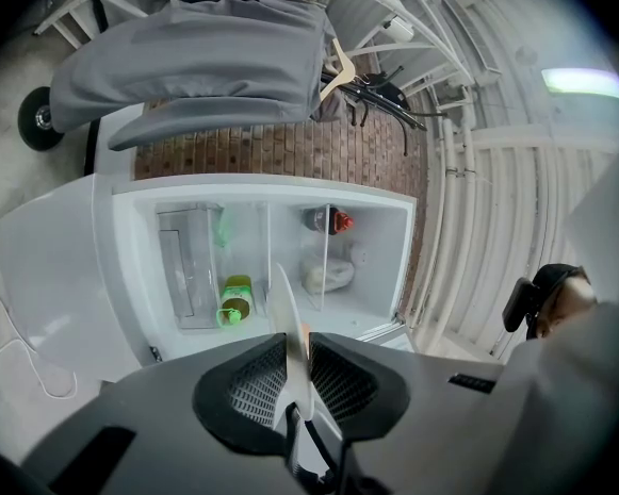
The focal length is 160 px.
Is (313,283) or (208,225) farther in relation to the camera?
(313,283)

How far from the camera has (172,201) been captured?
288 millimetres

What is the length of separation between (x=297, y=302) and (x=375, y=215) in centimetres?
47.9

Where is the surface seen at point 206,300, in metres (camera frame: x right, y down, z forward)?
(-0.299, 0.154, 0.399)

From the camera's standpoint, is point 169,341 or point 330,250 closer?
point 169,341

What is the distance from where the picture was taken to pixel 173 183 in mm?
229

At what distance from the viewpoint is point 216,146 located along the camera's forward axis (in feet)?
2.288

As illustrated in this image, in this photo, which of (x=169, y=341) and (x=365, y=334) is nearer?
(x=169, y=341)

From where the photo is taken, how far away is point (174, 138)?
0.597 metres

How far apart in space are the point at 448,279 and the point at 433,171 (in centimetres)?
100.8

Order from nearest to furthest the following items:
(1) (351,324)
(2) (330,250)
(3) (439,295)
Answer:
1. (1) (351,324)
2. (2) (330,250)
3. (3) (439,295)

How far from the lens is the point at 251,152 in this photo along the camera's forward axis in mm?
773

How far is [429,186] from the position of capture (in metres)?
1.315

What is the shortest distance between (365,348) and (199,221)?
439 millimetres

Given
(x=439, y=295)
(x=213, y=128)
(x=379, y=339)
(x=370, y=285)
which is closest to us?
(x=213, y=128)

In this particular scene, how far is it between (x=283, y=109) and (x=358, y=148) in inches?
31.11

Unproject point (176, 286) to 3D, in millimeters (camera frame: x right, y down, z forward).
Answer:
(-371, 108, 358)

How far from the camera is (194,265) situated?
0.372 metres

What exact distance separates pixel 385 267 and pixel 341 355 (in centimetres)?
57.0

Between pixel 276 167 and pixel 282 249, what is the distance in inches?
18.24

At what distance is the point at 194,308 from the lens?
388mm

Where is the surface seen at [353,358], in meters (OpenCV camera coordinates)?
(0.022, 0.055, 0.069)

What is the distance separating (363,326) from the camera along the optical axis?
0.521m
